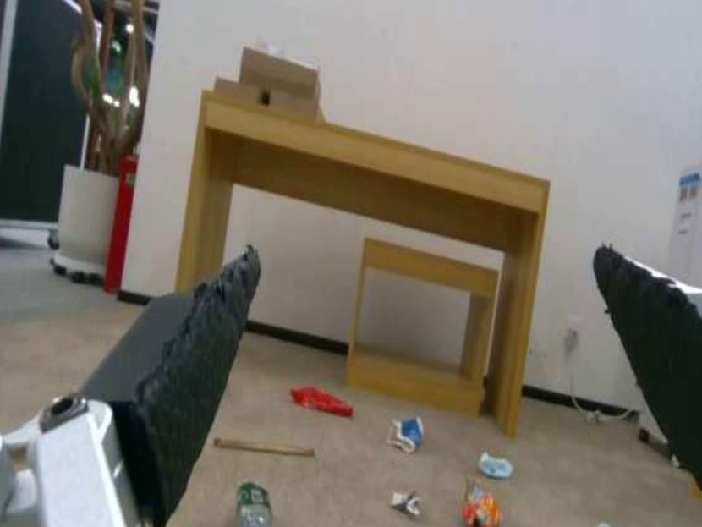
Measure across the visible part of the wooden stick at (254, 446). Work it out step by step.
True span ≈ 25.4 cm
Opposite edges: (214, 442), (314, 453)
Span in pixels = √((314 − 214)² + (453 − 442)²) = 101 px
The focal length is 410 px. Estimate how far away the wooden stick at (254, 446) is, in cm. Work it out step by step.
Depth = focal length × true span / span in pixels = 410 × 25.4 / 101 = 103.1 cm
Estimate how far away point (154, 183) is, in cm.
209.4
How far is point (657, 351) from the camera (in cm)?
9.7
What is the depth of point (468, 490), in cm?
103.0
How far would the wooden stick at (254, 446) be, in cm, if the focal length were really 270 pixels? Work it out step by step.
Depth = focal length × true span / span in pixels = 270 × 25.4 / 101 = 67.9 cm
